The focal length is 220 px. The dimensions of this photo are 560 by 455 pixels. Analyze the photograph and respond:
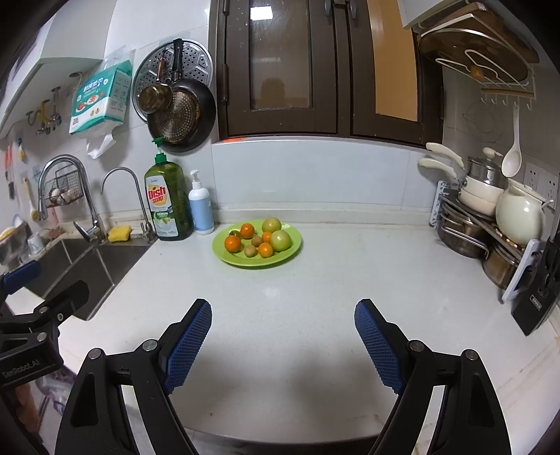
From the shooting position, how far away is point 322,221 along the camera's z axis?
653 mm

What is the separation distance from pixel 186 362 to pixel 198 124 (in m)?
0.584

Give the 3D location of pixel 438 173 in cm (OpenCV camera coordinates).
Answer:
(51.4, -22.5, 55.8)

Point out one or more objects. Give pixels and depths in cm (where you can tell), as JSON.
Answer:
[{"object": "pot rack", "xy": [490, 231]}, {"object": "round lime-green plate", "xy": [295, 247], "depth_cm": 50.2}]

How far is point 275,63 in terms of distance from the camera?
0.501m

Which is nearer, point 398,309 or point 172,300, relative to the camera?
point 398,309

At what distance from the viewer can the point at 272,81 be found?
1.746 feet

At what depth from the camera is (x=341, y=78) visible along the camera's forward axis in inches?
19.64

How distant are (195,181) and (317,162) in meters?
0.343

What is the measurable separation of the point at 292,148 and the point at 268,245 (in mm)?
285

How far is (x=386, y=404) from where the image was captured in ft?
0.647

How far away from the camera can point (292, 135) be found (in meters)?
0.589

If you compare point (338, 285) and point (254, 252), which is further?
point (254, 252)

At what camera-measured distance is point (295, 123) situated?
23.04 inches

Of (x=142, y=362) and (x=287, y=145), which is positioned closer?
(x=142, y=362)

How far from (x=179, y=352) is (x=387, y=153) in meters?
0.665

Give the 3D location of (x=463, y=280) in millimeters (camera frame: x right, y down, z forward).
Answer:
(440, 97, 386)

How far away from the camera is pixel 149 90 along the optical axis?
0.381 meters
